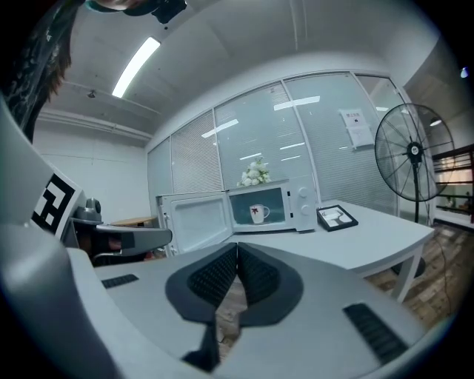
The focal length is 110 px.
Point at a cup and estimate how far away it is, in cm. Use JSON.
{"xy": [258, 214], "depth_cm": 56.7}
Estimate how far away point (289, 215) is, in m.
0.490
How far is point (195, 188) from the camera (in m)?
1.660
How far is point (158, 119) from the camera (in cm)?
222.0
